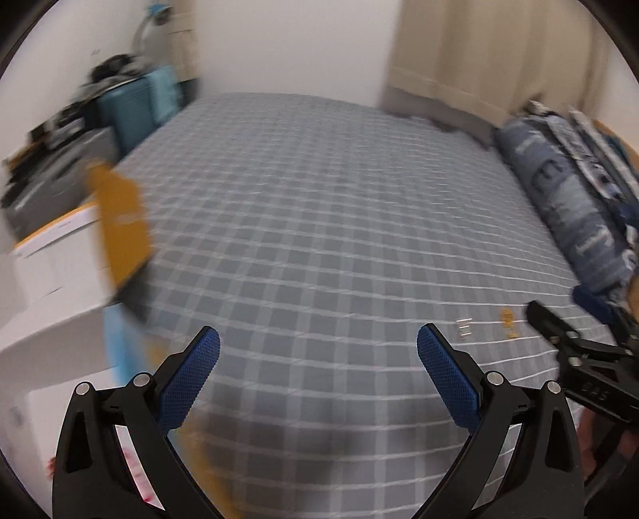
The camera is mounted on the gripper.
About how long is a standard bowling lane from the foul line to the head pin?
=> It is 60 feet, or about 18.3 metres, long.
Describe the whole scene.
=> A wide bed with a grey checked cover fills the middle of the view, with black gripper jaws with blue textured pads in front of it. Folded denim is piled on the right, and bags and other items are cluttered on the left. Pale walls and a cream curtain are at the back.
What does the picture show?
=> It shows a gripper with blue-padded jaws held over a bed, with piles of belongings on either side.
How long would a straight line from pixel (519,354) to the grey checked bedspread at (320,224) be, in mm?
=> Roughly 435 mm.
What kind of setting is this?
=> It looks like a bedroom.
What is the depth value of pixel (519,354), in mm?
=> Roughly 289 mm.
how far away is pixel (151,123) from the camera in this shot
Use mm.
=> Roughly 665 mm.
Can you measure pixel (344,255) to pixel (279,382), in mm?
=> Roughly 224 mm.
